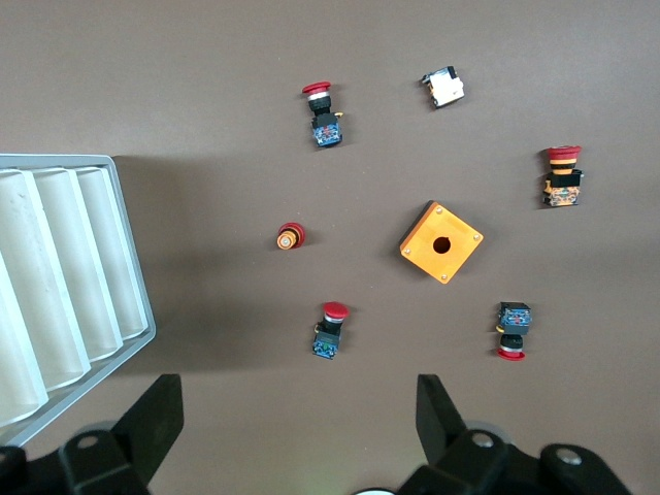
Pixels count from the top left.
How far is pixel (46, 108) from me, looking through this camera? 0.569 m.
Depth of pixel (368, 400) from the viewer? It's about 0.629 m away.
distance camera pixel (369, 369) Around 0.616 m.
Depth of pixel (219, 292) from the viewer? It's 0.609 m away.
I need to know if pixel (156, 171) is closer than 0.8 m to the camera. yes
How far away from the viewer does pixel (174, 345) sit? Roughly 0.639 m from the viewpoint.
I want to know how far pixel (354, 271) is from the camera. 0.582 m or so.
